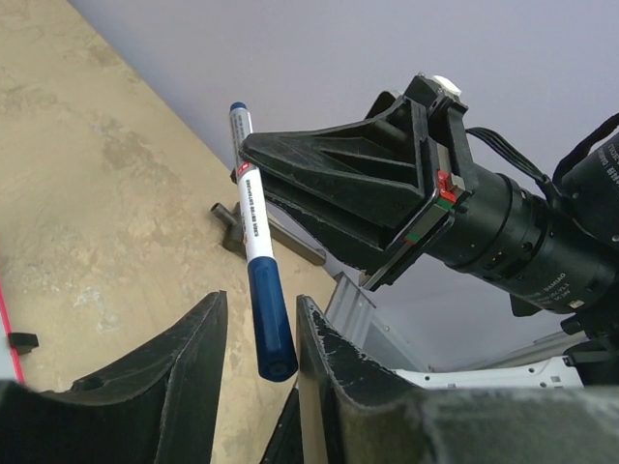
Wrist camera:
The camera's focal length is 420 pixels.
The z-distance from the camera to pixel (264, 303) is 136 millimeters.
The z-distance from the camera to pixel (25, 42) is 552 millimeters.
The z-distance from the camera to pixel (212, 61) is 648 millimeters.
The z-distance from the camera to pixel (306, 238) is 751 millimeters.
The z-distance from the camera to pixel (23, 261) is 416 millimeters.
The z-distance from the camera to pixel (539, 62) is 522 millimeters.
